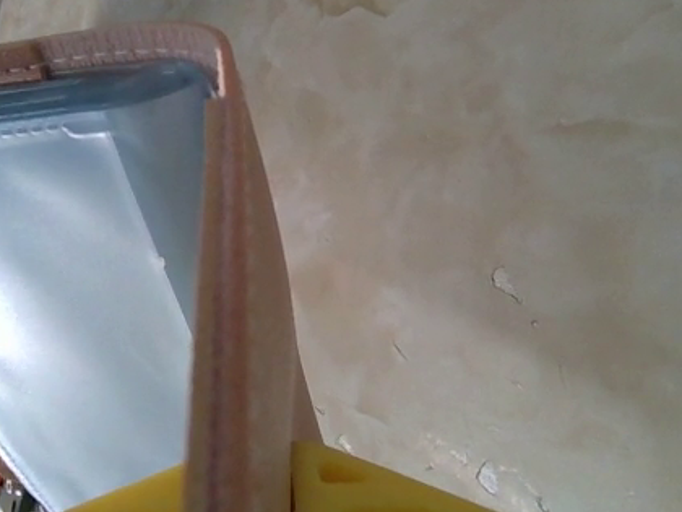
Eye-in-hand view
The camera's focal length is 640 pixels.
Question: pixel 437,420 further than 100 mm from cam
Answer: Yes.

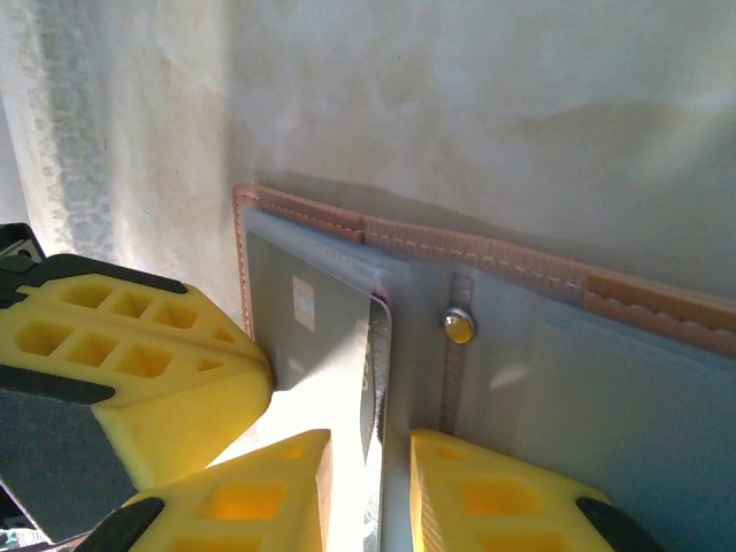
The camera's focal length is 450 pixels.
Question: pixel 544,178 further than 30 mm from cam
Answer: Yes.

